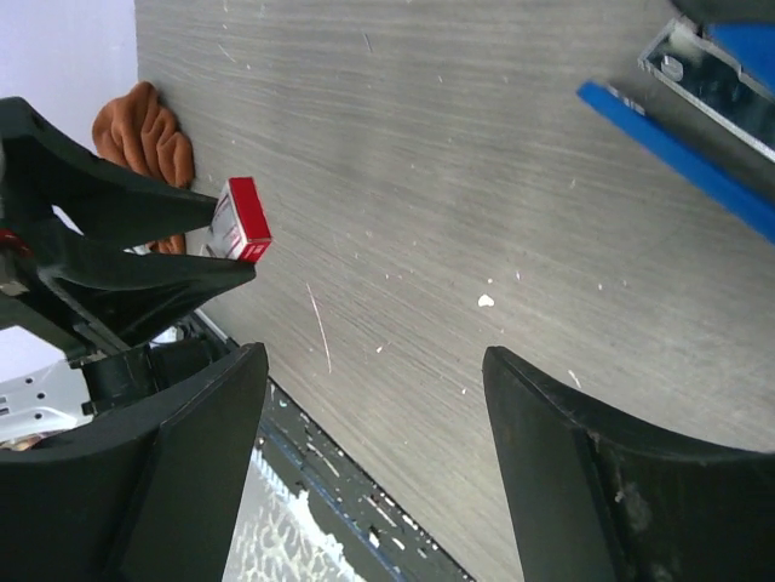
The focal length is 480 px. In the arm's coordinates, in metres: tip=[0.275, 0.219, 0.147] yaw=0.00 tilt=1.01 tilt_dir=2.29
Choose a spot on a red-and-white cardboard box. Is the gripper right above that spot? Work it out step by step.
Red-and-white cardboard box: pixel (237, 235)
Going straight down, the gripper lands at: (569, 299)
Offset right in the picture ≈ -0.126 m
Offset up in the picture ≈ 0.031 m
Picture right, in the arm's axes = (cos(yaw), sin(yaw)) = (cos(0.00), sin(0.00)) = (1.000, 0.000)
Picture up, in the arm's axes = (-sin(yaw), cos(yaw)) = (0.000, 1.000)
Move = offset right · picture right + offset up · picture up = -0.126 · (1.000, 0.000) + 0.031 · (0.000, 1.000) = (-0.126, 0.031) m
Goal = tip + move = (0.275, 0.219) + (-0.126, 0.031) = (0.149, 0.250) m
Length of the move = √((-0.126)² + 0.031²) = 0.130 m
Lined up (within 0.02 m)? 0.130 ≥ 0.02, so no
